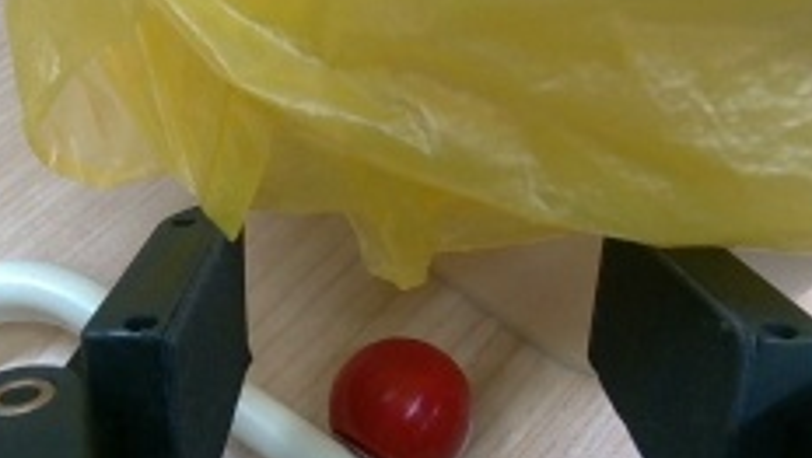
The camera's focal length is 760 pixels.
Input: Looking at this image, is the red ball placed to the right or the left of the yellow plastic bag at pixel (x=757, y=89)?
Output: left
Input: Is the red ball less wide than 2 inches? Reply YES or NO.
Output: YES
Input: Toward the yellow plastic bag at pixel (x=757, y=89) in the image: is the red ball moved up or down?
Output: up
Input: The red ball is the target. Does the yellow plastic bag at pixel (x=757, y=89) need to go farther from the camera or closer to it to reach it? Answer with one word.
Output: farther
